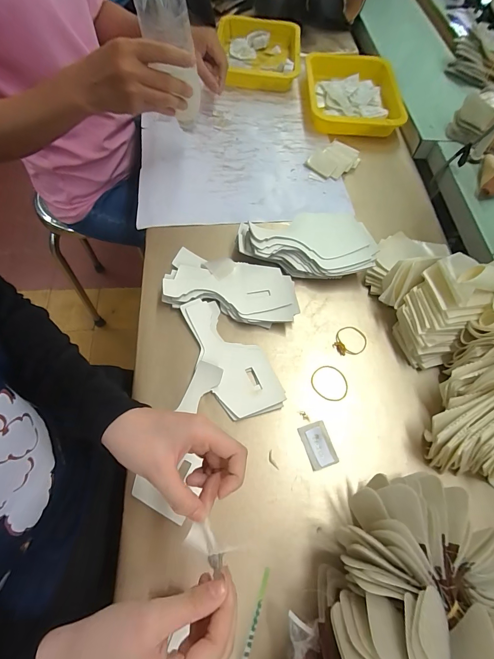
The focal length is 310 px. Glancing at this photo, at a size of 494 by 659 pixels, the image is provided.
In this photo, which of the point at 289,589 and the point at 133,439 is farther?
the point at 289,589

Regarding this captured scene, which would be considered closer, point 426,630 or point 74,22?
point 426,630

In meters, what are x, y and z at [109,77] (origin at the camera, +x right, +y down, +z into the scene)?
(-0.179, -0.326, 0.418)

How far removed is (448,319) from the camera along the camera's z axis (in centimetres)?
39.9

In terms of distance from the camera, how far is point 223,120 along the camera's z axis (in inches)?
25.68

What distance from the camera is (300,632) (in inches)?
10.88

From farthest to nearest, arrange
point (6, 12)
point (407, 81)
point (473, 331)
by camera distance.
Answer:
point (407, 81) → point (6, 12) → point (473, 331)

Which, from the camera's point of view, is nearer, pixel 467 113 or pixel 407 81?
pixel 467 113

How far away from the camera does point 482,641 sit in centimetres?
23.2

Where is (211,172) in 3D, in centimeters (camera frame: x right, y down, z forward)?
(-6.6, -29.0, 59.3)

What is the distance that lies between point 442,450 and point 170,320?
0.383 meters

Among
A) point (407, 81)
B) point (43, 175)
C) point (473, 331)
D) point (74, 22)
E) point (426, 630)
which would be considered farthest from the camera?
point (407, 81)

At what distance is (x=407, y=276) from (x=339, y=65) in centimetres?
56.3

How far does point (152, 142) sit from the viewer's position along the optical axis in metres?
0.623

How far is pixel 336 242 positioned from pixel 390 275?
0.093 m

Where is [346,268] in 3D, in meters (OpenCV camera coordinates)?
(0.150, -0.090, 0.471)

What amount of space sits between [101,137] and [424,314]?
69.3cm

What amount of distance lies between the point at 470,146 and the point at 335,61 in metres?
0.356

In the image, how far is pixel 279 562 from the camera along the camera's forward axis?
33.0 cm

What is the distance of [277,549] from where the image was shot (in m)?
0.335

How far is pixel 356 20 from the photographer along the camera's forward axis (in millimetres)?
802

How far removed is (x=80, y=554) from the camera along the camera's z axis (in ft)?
1.222

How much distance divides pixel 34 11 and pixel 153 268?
0.407 metres
